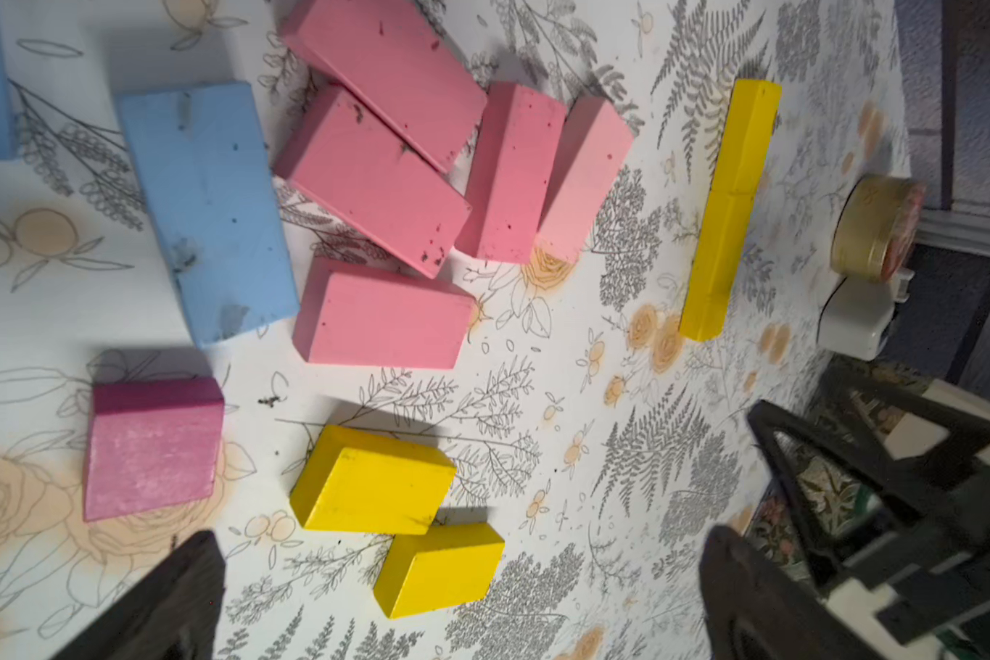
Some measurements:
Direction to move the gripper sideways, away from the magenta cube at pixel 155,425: right.
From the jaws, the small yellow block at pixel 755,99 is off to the right as seen in the photo.
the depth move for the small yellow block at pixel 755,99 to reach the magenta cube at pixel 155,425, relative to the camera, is closer
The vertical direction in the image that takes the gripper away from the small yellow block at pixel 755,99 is down.
